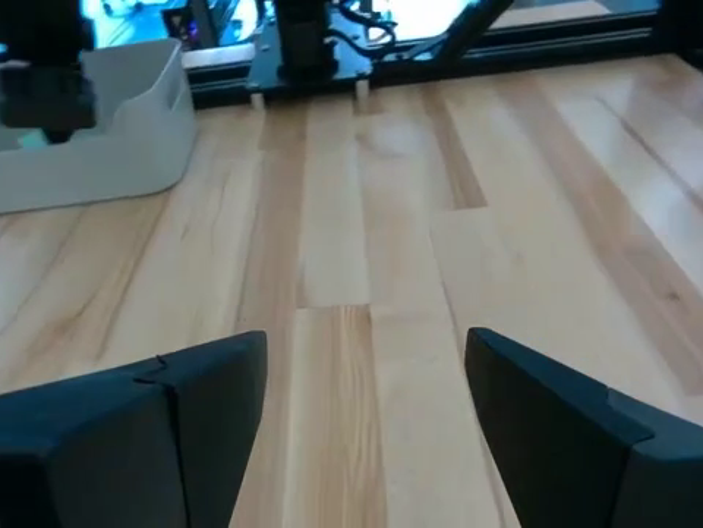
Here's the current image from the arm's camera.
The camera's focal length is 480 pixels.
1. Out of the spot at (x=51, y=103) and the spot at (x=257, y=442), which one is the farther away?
spot at (x=51, y=103)
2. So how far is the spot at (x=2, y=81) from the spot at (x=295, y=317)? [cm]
22.2
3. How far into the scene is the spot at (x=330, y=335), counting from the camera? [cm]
26.1
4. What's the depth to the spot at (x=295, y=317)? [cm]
27.2
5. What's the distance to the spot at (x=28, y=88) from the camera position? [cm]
27.0
